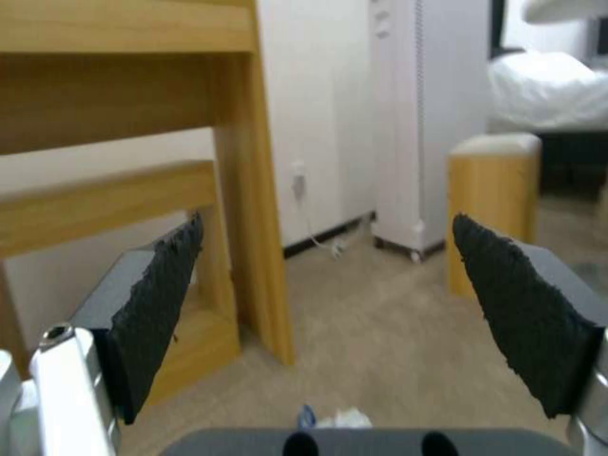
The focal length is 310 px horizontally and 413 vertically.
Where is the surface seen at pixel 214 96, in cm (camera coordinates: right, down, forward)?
(-26.9, -28.8, 91.4)

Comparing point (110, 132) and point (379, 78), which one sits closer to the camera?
point (110, 132)

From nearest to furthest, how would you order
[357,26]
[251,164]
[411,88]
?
1. [251,164]
2. [411,88]
3. [357,26]

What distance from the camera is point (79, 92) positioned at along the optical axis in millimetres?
809

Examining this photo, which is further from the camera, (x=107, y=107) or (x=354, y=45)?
(x=354, y=45)

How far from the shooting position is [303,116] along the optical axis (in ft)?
4.92

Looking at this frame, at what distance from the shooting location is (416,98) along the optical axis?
102.4 centimetres

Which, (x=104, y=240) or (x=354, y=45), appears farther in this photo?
(x=354, y=45)

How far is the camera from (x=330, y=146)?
1611 millimetres

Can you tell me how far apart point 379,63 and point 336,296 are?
66.5 centimetres

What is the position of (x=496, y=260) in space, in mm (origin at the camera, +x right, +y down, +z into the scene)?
(61, 8, 98)

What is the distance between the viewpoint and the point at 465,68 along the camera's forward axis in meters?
1.08

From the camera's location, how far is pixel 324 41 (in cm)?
150.8

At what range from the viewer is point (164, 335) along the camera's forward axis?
9.7cm

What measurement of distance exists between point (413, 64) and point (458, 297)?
59.4cm

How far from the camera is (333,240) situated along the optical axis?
1653 mm

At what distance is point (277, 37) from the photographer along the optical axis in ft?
4.52

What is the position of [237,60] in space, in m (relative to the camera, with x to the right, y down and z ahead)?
(-0.165, -0.305, 0.758)

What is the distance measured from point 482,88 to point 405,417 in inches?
37.18

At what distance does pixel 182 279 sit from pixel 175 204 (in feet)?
2.42

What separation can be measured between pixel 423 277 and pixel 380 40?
672 millimetres

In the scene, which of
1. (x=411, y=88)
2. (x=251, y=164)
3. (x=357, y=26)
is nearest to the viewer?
(x=251, y=164)

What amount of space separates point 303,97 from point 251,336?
889 mm
